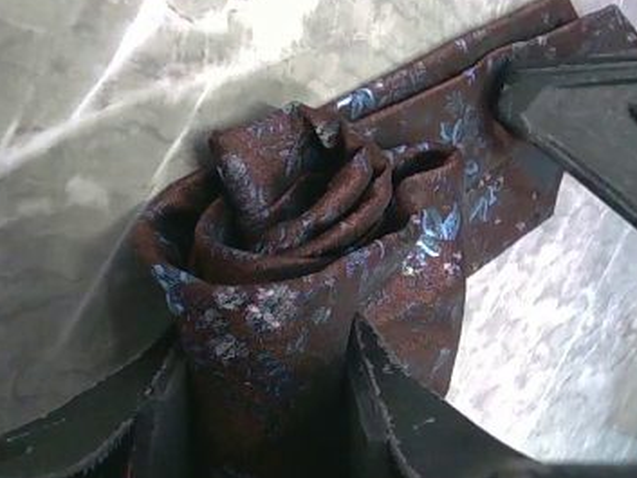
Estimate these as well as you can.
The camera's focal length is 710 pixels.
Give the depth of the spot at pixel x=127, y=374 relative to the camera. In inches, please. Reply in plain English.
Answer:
Measured from the camera, the spot at pixel x=127, y=374 is 4.2 inches away.
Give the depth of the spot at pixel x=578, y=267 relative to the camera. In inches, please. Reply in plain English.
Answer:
Measured from the camera, the spot at pixel x=578, y=267 is 12.6 inches away.
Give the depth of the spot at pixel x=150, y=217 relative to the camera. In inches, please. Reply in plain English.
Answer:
Measured from the camera, the spot at pixel x=150, y=217 is 5.1 inches away.
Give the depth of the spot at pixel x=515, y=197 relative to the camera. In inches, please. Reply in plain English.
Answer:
Measured from the camera, the spot at pixel x=515, y=197 is 9.0 inches away.
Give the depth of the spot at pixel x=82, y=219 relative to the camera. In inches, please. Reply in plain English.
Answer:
Measured from the camera, the spot at pixel x=82, y=219 is 4.9 inches away.
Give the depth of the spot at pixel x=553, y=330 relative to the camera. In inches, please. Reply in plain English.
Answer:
Measured from the camera, the spot at pixel x=553, y=330 is 12.7 inches away.
